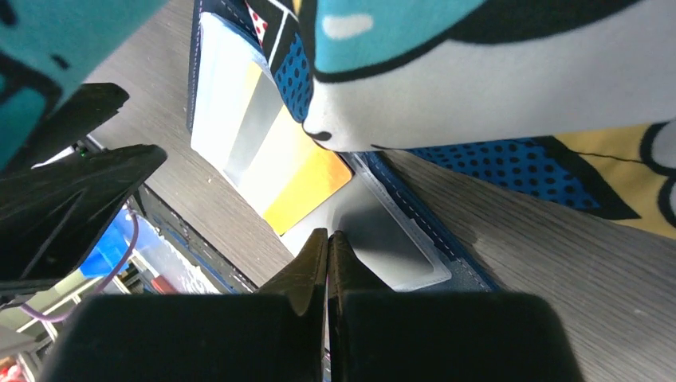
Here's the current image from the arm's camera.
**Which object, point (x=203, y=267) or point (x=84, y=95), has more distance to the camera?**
point (x=203, y=267)

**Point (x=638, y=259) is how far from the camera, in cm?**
8.2

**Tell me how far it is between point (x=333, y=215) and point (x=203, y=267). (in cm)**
32.1

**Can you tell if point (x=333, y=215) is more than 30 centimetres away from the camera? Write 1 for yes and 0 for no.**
0

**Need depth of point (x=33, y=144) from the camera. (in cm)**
16.4

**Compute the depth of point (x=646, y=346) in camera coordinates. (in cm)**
9.2

